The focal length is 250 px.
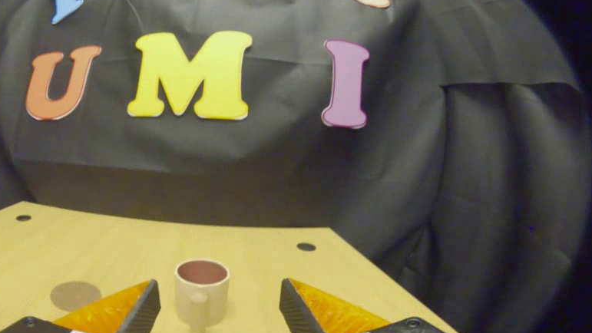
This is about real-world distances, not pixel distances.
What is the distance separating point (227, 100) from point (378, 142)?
0.494 m

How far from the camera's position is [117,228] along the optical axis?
1.717ft

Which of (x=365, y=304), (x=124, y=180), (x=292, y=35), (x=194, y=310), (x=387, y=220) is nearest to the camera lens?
(x=194, y=310)

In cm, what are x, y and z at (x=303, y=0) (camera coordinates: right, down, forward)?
(8.8, -67.6, 69.7)

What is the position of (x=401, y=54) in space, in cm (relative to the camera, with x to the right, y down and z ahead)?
(43.2, -46.3, 76.4)

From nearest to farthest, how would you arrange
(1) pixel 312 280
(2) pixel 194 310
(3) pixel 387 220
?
1. (2) pixel 194 310
2. (1) pixel 312 280
3. (3) pixel 387 220

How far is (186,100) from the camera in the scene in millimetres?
625

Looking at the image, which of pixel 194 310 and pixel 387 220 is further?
pixel 387 220

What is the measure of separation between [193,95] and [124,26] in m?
0.409

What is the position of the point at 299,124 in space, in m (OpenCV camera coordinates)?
(0.015, -0.135, 0.701)

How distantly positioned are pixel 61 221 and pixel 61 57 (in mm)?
655

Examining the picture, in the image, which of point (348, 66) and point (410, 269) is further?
point (410, 269)

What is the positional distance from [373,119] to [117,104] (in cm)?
79.1

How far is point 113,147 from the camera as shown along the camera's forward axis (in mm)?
562

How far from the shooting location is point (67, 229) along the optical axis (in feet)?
1.374

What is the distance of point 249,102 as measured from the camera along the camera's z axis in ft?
2.193

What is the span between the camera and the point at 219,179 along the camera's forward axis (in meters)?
0.671

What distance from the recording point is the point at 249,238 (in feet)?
2.120

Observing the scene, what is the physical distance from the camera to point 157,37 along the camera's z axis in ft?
1.908

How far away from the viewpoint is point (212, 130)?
25.54 inches

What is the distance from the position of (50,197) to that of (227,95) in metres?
0.715

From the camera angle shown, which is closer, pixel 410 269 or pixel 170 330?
pixel 170 330

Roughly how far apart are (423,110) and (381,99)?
0.192m
